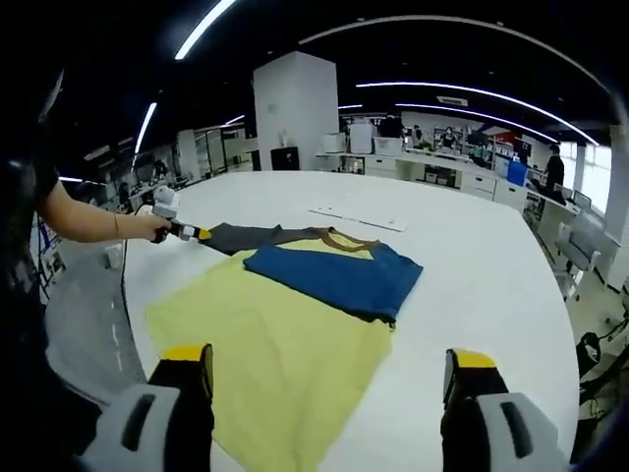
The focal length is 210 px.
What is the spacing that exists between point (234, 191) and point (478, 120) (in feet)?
22.818

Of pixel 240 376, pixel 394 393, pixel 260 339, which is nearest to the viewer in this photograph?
pixel 394 393

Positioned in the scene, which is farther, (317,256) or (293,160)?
(293,160)

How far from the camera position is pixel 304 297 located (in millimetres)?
308

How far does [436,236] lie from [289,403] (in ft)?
1.532

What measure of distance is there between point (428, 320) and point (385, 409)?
141mm

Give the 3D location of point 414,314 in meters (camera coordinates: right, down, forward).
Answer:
(0.126, 0.085, 0.264)

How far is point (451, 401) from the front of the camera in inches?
2.39

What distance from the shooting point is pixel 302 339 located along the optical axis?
0.792ft

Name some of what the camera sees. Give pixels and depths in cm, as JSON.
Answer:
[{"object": "thin flat white strip", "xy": [360, 218], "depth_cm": 55.5}]

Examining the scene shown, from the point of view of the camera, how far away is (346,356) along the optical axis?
21.7 cm

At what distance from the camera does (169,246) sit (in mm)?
499

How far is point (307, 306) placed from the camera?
29.1cm

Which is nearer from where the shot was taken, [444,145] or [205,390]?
[205,390]

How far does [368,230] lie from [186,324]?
435 millimetres

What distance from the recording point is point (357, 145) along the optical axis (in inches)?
88.43

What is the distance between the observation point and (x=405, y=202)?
0.678m

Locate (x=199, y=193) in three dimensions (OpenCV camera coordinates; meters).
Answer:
(-0.825, -0.396, 1.143)
